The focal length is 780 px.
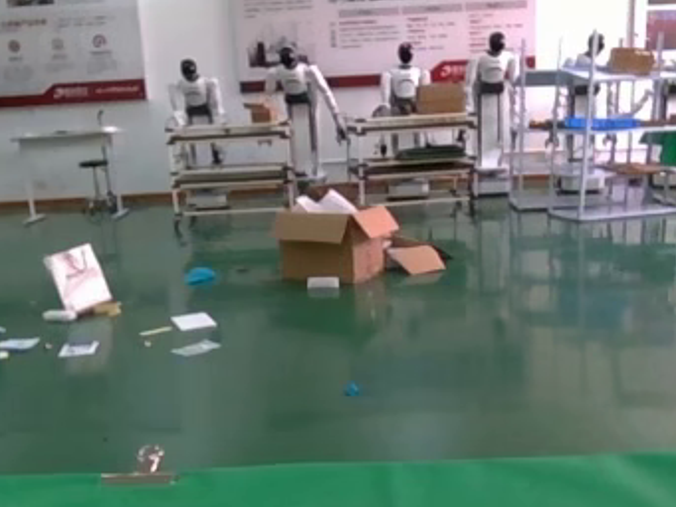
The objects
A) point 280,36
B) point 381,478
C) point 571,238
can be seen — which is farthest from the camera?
point 280,36

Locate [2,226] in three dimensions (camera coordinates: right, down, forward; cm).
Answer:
(-274.3, -21.1, 641.8)

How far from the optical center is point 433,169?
649.5 centimetres

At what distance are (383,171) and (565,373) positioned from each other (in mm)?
3397

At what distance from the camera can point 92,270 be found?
4.04m

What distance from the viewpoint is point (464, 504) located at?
66.5 cm

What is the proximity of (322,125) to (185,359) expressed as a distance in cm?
370.4

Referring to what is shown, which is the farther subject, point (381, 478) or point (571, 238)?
point (571, 238)

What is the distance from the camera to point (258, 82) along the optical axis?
662.1 cm

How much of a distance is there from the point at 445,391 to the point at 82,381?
5.051ft

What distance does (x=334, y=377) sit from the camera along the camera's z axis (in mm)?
3262

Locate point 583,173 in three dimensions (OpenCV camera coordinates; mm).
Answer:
(1977, -636, 6331)

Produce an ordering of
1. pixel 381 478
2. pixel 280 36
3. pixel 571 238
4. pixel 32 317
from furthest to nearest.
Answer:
1. pixel 280 36
2. pixel 571 238
3. pixel 32 317
4. pixel 381 478

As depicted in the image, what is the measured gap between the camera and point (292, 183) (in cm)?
638.4

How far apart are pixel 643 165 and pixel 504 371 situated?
138.07 inches

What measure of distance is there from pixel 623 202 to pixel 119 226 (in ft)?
13.36

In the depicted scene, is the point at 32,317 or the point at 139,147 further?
the point at 139,147

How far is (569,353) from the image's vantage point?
3502 mm

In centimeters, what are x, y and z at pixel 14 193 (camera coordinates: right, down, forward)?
(-275.6, -50.6, 671.6)

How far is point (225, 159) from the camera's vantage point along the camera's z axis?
262.58 inches

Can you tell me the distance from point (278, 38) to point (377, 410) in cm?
438.1

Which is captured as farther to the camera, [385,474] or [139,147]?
[139,147]

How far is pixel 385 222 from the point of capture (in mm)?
4372
